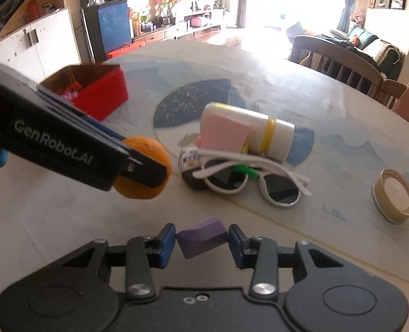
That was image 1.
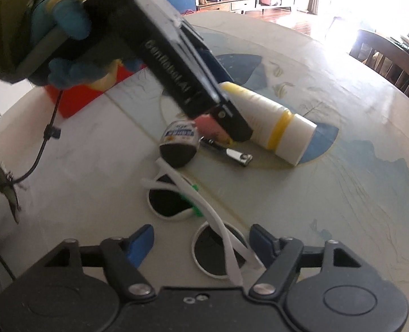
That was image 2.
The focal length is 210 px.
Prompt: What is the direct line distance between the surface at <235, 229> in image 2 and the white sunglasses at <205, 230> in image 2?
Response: about 0.025 m

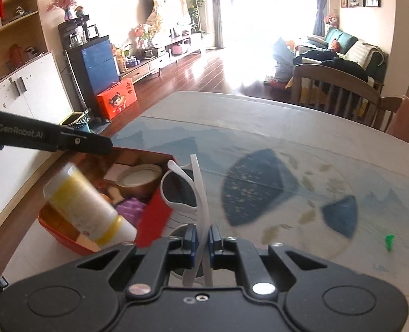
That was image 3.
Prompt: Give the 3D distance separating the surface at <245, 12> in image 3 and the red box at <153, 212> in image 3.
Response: about 4.813 m

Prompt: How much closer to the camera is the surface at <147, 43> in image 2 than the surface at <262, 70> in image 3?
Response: 2.784 m

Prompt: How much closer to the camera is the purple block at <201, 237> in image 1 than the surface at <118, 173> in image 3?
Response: 0.226 m

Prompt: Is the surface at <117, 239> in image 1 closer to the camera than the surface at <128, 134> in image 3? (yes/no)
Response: yes

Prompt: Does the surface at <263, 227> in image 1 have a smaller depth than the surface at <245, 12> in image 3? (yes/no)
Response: yes

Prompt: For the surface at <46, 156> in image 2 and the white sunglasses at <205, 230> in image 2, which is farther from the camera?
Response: the surface at <46, 156> in image 2

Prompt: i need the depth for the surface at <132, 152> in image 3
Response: about 0.344 m

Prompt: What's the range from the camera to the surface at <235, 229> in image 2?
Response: about 0.165 m

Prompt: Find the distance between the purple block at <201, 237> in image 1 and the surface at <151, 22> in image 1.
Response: about 3.281 m

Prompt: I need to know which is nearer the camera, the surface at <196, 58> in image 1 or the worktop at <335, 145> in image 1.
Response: the worktop at <335, 145> in image 1

